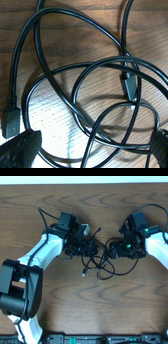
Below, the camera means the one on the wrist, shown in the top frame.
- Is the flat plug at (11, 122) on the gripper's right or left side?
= left
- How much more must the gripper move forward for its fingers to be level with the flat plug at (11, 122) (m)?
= 0.015
